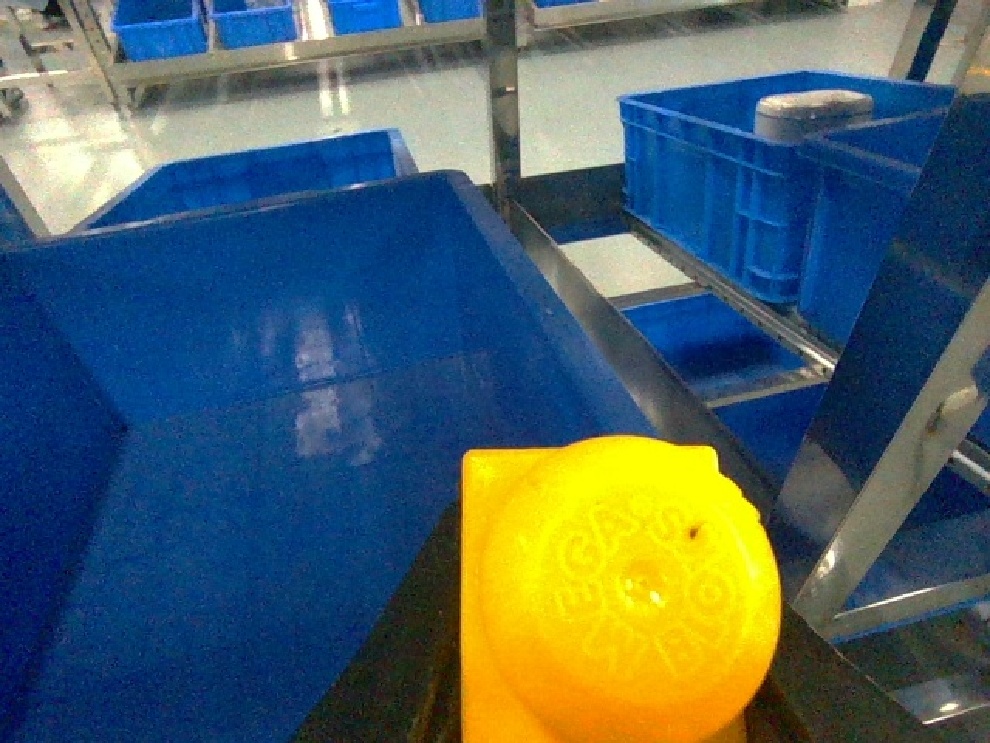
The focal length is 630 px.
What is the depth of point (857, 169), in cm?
48.2
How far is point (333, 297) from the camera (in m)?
0.525
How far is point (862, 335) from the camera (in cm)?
23.7
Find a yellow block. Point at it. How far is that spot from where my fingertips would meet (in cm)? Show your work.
Where the fingertips would meet: pixel (563, 527), depth ≈ 10.0 cm
Yellow block: pixel (619, 581), depth ≈ 5.9 cm
Forward = object depth − fingertip depth = 5.9 − 10.0 = -4.1 cm
Right of the fingertips ≈ 0.2 cm
Down from the fingertips ≈ -0.4 cm
Distance = √(forward² + right² + down²) = √((-4.1)² + 0.2² + (-0.4)²) = 4.1 cm
